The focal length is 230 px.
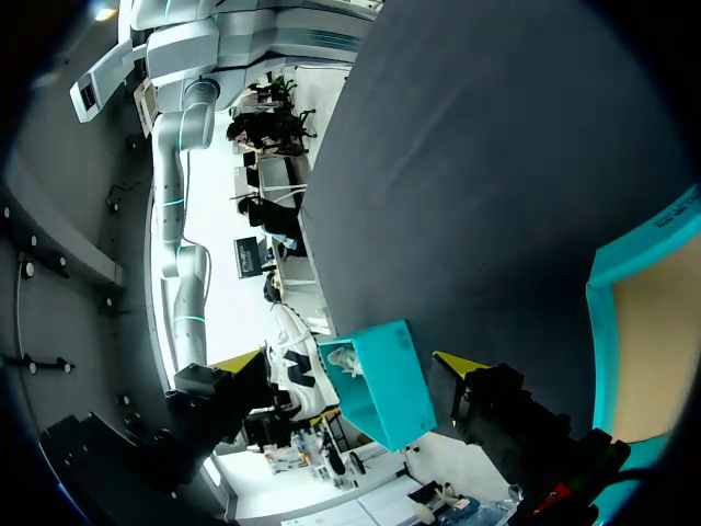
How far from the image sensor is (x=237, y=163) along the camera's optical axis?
3675 millimetres

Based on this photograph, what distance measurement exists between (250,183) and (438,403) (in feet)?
11.752

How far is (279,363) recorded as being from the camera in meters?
0.481

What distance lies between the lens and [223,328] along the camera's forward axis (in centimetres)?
282.5

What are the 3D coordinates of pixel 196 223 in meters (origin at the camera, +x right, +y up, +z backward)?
(-2.436, 0.735, -3.094)

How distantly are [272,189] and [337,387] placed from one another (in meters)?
3.081

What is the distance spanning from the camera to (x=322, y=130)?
2574 mm

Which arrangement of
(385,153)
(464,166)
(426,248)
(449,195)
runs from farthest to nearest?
(385,153) > (426,248) > (449,195) > (464,166)

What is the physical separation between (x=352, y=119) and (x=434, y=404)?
2.516 feet

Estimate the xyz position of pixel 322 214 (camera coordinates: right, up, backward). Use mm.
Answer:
(-101, 213, -885)

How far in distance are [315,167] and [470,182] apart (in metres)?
0.698

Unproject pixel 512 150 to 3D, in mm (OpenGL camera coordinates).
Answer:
(214, 154, -216)

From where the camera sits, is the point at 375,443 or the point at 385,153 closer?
the point at 385,153

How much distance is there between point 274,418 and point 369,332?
0.282 meters

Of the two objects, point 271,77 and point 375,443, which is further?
point 271,77

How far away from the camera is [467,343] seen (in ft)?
1.176

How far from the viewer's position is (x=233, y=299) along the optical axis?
3004 millimetres

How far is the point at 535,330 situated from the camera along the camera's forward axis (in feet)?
0.767

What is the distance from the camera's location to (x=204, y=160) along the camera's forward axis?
343.7 cm

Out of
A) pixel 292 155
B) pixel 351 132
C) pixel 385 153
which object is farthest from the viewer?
pixel 292 155

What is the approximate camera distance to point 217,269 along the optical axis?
3.037 metres

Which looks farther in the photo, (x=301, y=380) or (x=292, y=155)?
(x=292, y=155)

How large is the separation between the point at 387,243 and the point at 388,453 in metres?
2.821
